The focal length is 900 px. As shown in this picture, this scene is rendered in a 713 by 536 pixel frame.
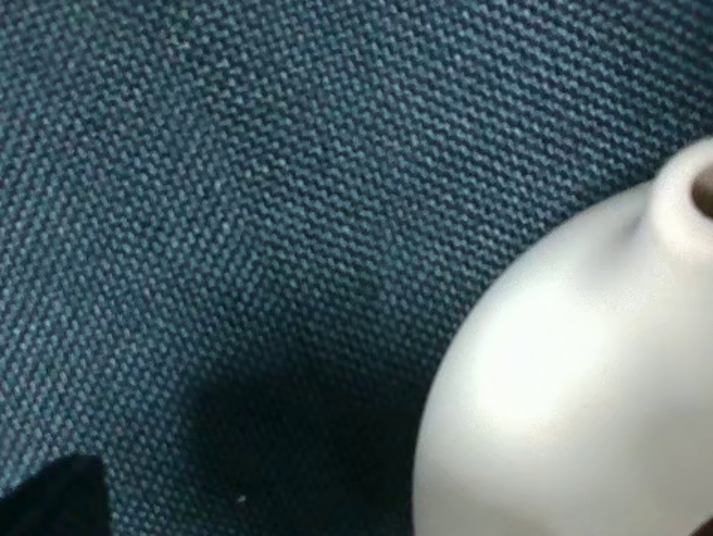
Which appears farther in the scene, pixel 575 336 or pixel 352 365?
pixel 352 365

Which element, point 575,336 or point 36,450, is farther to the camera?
point 36,450

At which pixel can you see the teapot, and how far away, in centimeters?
(576,421), 8.9 centimeters

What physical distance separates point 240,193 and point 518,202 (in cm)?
4.1

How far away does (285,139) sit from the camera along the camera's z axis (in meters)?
0.133

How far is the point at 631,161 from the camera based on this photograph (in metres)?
0.133

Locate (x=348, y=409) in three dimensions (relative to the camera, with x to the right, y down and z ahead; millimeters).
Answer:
(-1, 23, 146)

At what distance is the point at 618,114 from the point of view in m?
0.131

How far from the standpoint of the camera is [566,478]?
3.52 inches

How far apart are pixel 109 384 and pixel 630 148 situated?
8.8cm

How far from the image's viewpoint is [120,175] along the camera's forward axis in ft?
0.442

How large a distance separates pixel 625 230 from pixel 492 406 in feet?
0.078

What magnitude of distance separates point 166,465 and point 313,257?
4.3 cm

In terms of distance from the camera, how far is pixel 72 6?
12.8 centimetres

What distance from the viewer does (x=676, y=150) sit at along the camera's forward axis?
0.432 feet

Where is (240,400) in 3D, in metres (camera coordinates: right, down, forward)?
(-0.019, 0.021, 0.145)

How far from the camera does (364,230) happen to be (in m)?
0.137

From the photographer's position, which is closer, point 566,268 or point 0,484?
point 566,268
